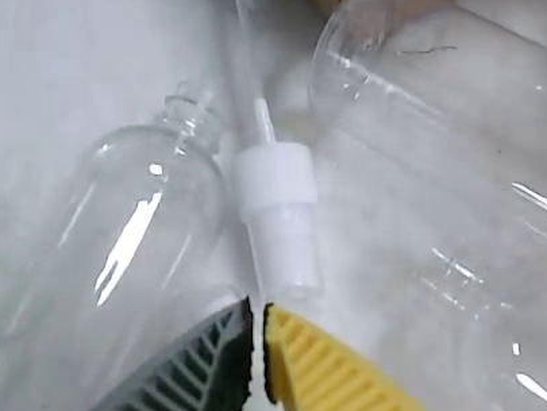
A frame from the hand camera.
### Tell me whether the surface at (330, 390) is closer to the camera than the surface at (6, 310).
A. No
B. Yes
B. Yes

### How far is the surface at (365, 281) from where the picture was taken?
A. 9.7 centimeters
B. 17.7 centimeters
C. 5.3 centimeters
B. 17.7 centimeters

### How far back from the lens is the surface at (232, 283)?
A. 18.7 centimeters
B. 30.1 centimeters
A. 18.7 centimeters

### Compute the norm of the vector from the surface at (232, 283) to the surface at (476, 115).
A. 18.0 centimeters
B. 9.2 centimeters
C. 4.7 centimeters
B. 9.2 centimeters

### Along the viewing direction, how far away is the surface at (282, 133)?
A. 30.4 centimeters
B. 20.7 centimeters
B. 20.7 centimeters

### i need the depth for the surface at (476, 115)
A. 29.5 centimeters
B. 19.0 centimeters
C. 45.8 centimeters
B. 19.0 centimeters

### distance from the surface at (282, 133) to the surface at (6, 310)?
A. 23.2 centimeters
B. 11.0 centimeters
B. 11.0 centimeters

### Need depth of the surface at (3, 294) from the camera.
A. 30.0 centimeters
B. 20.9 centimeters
B. 20.9 centimeters

